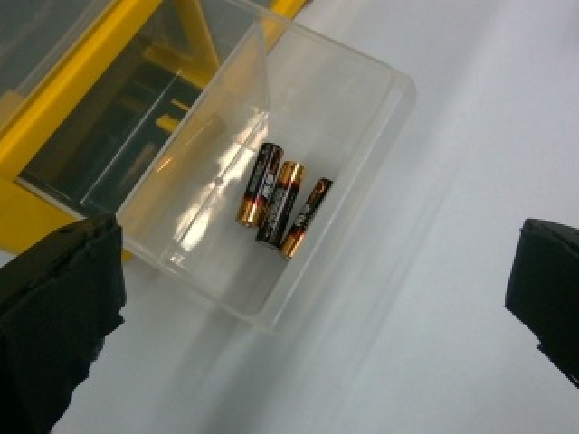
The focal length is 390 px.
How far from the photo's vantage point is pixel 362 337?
0.225 meters

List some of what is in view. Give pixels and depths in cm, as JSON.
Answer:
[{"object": "drawer", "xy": [330, 109], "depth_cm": 21.3}]

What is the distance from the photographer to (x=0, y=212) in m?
0.139

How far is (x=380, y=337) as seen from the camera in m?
0.225

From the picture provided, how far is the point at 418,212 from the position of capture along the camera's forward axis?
0.810 feet

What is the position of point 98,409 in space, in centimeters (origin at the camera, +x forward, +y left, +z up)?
(21.9, 10.9, -11.0)

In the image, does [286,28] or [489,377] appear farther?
[489,377]

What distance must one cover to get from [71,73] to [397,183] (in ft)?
0.619

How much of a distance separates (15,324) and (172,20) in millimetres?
201

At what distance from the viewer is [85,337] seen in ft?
0.234

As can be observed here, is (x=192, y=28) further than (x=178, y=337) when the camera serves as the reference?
No

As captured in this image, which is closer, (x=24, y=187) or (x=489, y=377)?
(x=24, y=187)

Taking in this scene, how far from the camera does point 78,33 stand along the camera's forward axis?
14.7 cm

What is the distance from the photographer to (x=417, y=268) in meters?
0.236

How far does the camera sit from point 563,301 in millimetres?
76

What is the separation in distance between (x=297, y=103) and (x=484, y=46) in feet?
0.517

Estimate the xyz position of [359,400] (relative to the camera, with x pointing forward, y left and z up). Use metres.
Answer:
(0.215, -0.038, -0.101)

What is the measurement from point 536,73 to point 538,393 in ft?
0.679
